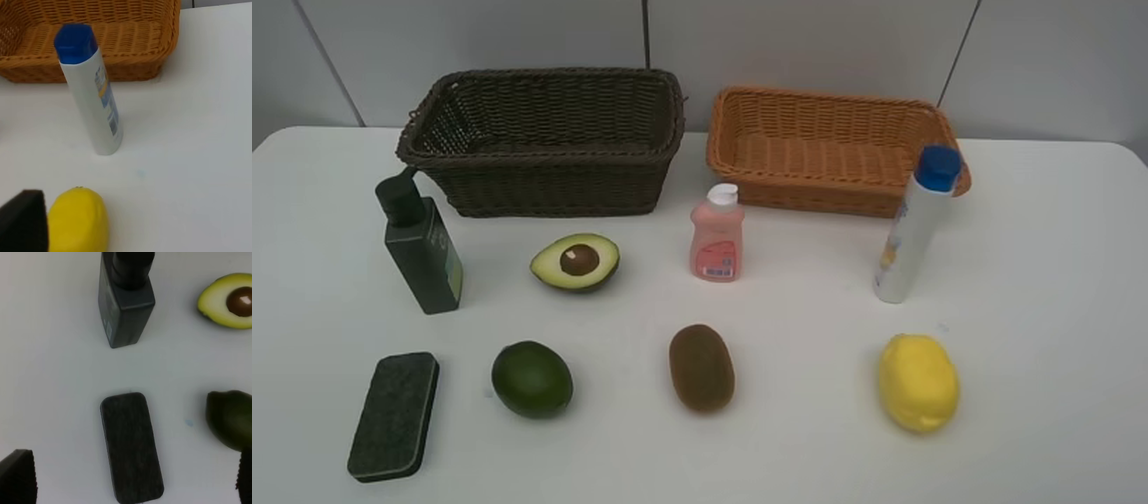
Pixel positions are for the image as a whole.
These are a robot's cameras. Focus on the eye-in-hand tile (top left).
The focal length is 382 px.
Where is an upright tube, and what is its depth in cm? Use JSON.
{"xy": [91, 97], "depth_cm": 39.6}
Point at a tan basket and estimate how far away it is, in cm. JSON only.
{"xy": [142, 61], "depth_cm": 49.6}
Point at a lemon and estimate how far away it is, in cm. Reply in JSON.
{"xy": [77, 223], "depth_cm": 35.7}
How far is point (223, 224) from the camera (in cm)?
39.7
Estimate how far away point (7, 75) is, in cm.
55.8
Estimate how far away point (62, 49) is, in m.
0.36
